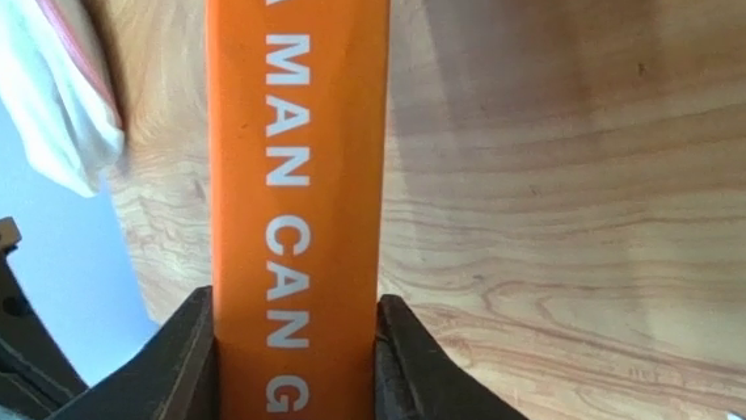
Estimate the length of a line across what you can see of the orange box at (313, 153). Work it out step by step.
True size ≈ 2.2 cm
Edge pixels: (211, 153), (382, 153)
Apparent size = 382 - 211 = 171 px
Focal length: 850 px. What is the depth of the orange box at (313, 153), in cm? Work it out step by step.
Depth = focal length * true size / apparent size = 850 * 2.2 / 171 = 10.9 cm
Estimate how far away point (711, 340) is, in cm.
15.7
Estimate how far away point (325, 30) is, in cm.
10.9
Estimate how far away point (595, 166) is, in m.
0.171
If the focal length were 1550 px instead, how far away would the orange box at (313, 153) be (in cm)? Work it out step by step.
Depth = focal length * true size / apparent size = 1550 * 2.2 / 171 = 19.9 cm
